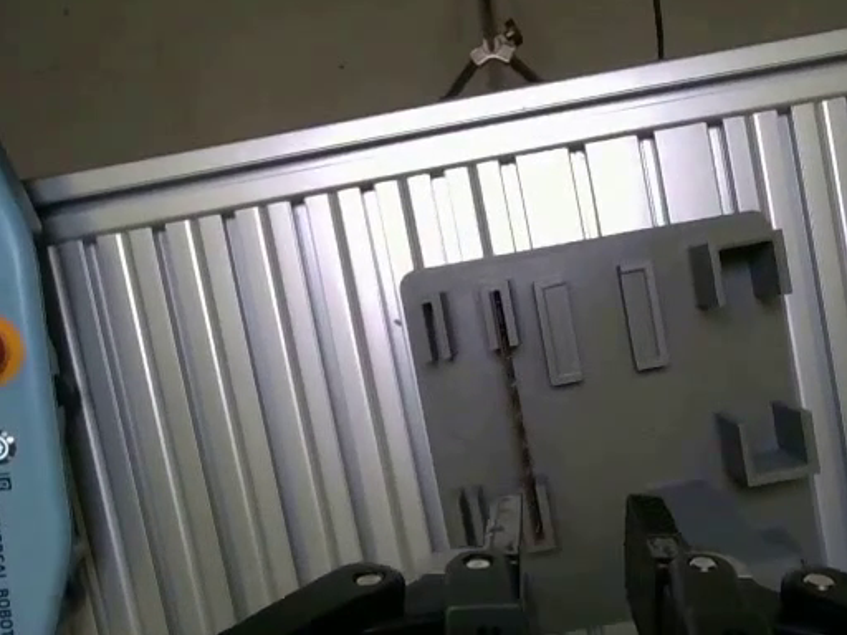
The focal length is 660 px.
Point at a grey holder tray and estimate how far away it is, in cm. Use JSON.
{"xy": [649, 346], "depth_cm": 35.6}
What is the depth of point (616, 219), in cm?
36.6
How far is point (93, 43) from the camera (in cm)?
112.8
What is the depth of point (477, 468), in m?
0.36
